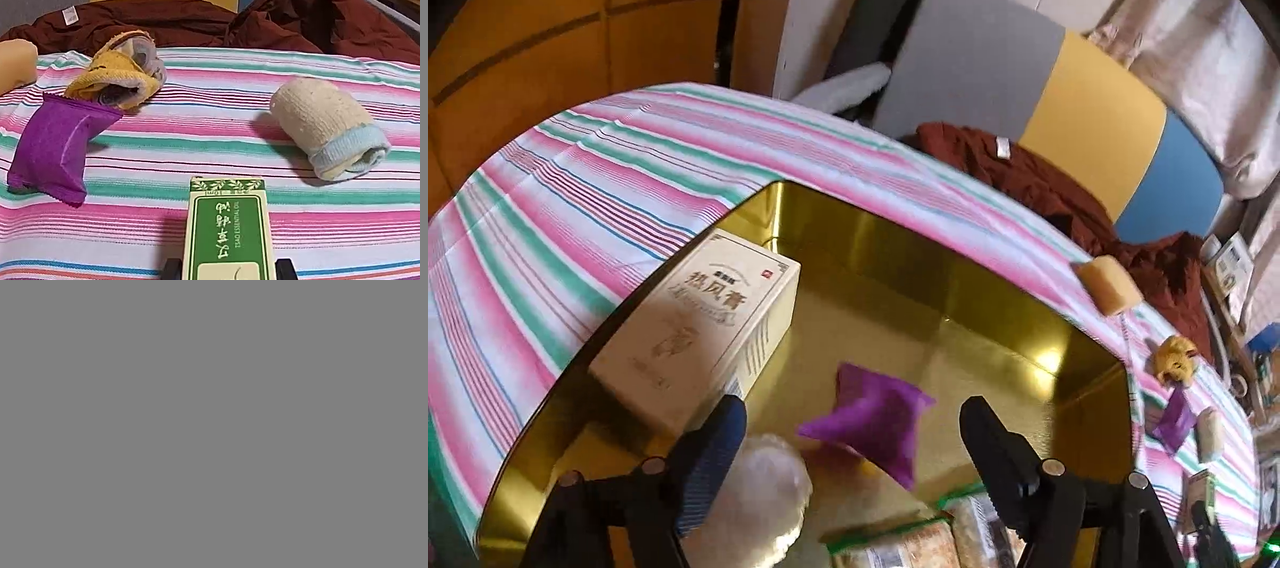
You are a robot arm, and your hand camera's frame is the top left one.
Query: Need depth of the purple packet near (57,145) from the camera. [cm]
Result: 16.1 cm.
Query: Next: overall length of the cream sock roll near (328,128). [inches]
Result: 3.0 in.
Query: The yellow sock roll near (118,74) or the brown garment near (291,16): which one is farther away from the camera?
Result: The brown garment.
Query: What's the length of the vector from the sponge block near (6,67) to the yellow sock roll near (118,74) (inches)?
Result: 5.2 in.
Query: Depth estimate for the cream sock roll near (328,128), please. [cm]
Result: 19.5 cm.
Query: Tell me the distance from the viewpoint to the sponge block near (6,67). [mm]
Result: 246 mm.
